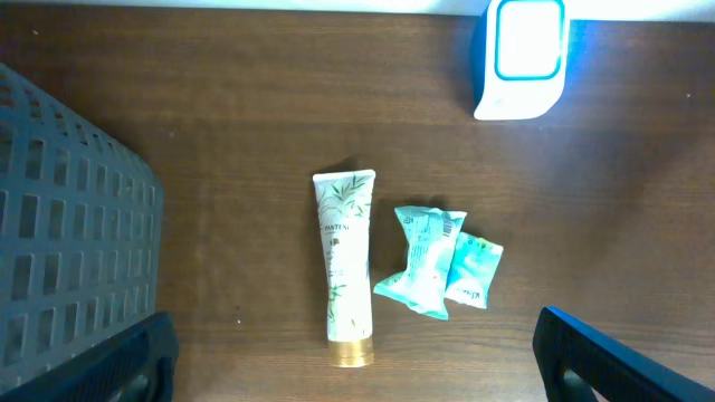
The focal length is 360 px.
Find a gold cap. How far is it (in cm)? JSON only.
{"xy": [351, 353], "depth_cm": 37.8}
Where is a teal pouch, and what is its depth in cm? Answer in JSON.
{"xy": [413, 286], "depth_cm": 38.4}
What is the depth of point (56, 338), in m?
0.254
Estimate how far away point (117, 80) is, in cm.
45.5
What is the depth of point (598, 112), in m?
0.462
